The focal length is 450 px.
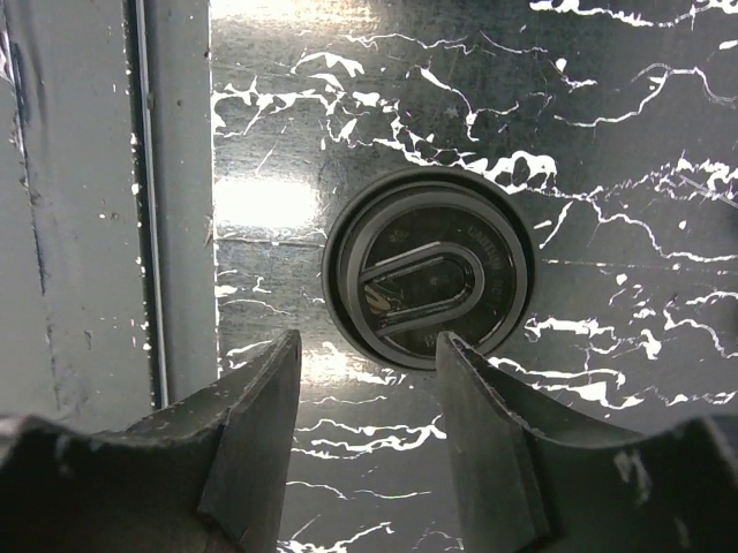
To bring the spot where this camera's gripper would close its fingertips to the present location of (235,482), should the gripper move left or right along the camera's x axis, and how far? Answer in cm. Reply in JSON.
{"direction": "left", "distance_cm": 2.2}

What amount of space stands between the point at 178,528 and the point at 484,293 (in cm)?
13.7

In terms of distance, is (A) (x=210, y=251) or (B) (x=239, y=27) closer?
(B) (x=239, y=27)

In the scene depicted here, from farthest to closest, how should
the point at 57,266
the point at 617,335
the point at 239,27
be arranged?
1. the point at 617,335
2. the point at 57,266
3. the point at 239,27

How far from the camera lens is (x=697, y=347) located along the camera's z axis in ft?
0.994

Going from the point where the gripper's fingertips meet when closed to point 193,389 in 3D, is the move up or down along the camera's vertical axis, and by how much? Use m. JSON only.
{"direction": "down", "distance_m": 0.054}

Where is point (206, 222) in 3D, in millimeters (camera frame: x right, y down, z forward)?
(-101, -35, 273)

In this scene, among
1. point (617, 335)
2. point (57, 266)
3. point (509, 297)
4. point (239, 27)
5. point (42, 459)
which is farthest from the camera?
point (617, 335)

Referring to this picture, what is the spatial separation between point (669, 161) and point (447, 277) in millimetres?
191

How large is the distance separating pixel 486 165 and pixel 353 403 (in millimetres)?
176

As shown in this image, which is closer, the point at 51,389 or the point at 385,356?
the point at 385,356

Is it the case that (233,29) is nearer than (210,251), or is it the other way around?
(233,29)

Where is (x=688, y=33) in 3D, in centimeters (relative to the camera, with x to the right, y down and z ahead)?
(17.8, -13.9, 25.2)

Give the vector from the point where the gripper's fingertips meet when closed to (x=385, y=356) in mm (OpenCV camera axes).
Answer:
(7, 11, 33)

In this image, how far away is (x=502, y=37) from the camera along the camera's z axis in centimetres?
24.9

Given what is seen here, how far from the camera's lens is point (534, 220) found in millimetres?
277

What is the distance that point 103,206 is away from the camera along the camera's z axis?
26.5 cm

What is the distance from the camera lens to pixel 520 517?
6.5 centimetres

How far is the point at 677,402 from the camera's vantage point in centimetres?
31.4

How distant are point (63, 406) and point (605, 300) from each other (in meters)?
0.363

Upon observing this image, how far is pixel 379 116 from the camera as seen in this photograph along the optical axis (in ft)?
0.848

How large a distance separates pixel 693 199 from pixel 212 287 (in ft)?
0.998

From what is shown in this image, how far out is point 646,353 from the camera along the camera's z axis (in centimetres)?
30.3

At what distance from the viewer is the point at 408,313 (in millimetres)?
178

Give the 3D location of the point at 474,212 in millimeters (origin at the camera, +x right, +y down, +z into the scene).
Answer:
(37, -25, 167)

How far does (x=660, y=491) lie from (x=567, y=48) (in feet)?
0.899

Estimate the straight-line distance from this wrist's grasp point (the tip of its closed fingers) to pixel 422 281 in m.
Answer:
0.039
